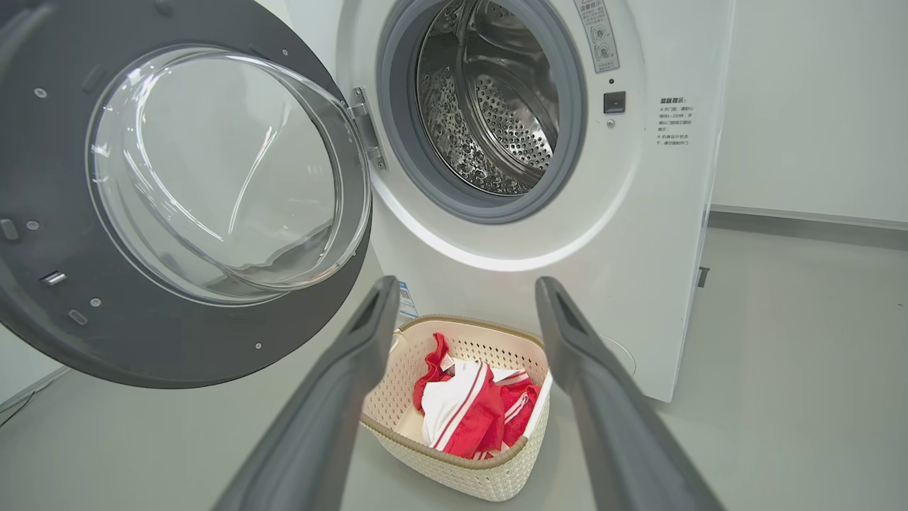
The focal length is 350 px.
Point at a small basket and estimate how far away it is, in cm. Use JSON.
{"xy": [490, 480], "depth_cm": 40.5}
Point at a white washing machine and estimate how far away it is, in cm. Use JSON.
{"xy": [569, 123], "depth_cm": 38.8}
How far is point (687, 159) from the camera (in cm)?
33.0
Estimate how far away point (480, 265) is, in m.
0.588
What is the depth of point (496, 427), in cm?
47.0
